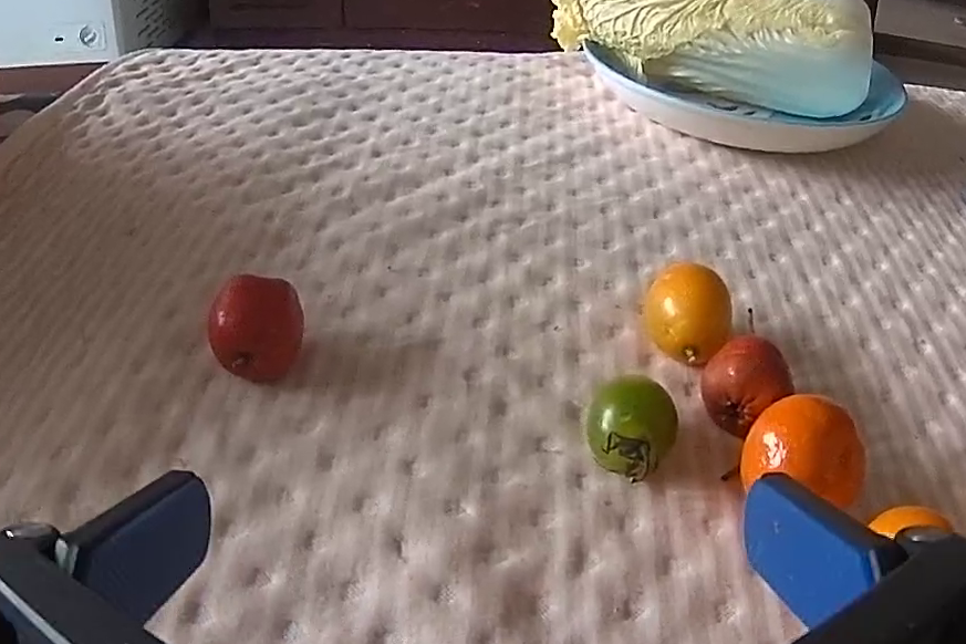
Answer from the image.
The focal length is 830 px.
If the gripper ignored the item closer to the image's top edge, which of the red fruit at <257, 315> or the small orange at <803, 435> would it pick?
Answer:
The small orange.
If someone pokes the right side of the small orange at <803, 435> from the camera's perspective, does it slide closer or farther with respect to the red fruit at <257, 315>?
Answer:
Closer.
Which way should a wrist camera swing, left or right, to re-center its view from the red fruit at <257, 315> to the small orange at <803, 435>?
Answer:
Right.
